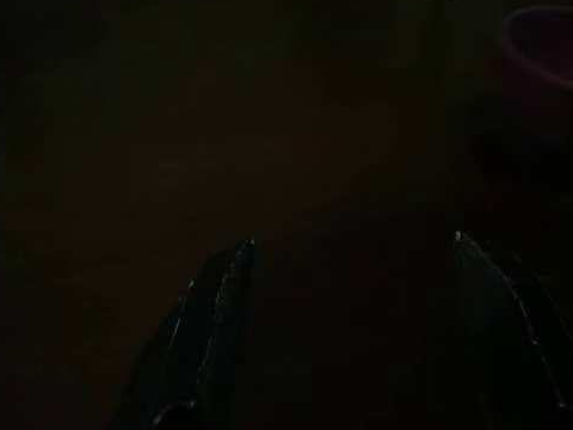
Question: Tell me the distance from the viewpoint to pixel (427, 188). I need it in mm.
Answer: 242 mm

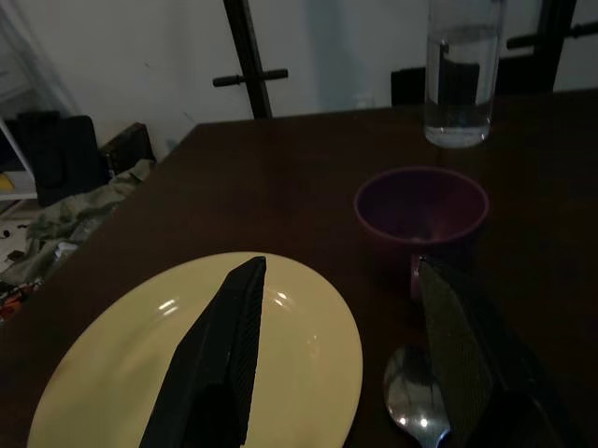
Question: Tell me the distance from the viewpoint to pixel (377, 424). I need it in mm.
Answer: 206 mm

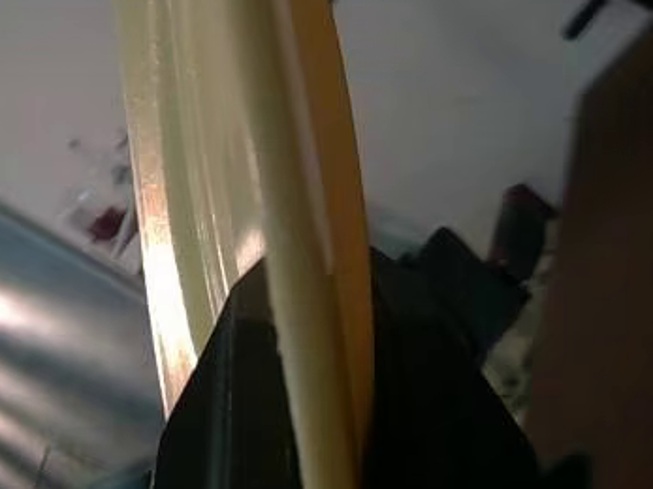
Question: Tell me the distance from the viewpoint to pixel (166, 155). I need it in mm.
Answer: 183 mm

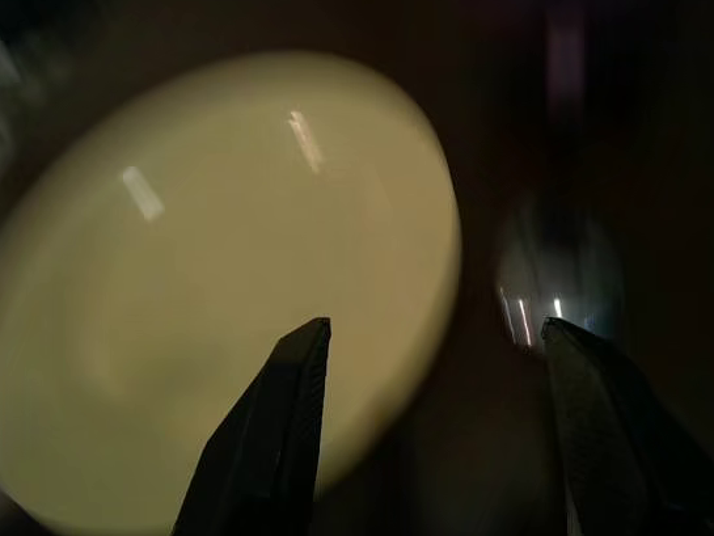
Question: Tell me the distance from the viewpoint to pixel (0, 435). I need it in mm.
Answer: 188 mm

